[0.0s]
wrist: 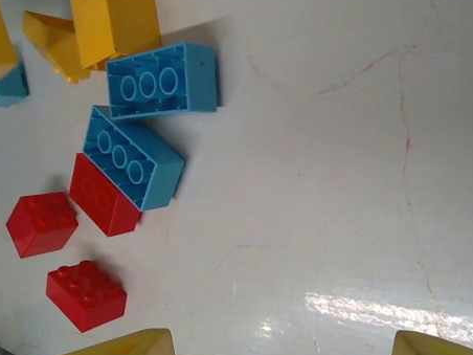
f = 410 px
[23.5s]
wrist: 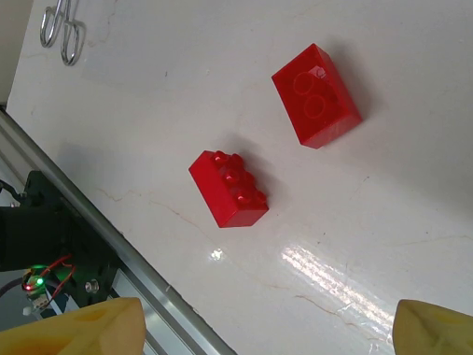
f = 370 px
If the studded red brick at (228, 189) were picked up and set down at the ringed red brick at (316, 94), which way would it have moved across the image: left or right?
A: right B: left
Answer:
A
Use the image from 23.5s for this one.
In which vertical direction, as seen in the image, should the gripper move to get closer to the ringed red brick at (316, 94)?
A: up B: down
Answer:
A
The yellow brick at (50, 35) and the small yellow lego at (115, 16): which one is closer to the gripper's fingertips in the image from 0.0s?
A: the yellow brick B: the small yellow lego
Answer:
B
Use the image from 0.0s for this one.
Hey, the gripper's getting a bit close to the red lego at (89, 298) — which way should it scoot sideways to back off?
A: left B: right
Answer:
B
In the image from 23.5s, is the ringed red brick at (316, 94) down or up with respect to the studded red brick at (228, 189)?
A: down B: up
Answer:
B
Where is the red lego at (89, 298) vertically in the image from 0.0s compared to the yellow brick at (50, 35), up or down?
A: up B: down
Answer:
B
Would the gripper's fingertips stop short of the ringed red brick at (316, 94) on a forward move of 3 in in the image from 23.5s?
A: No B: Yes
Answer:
B
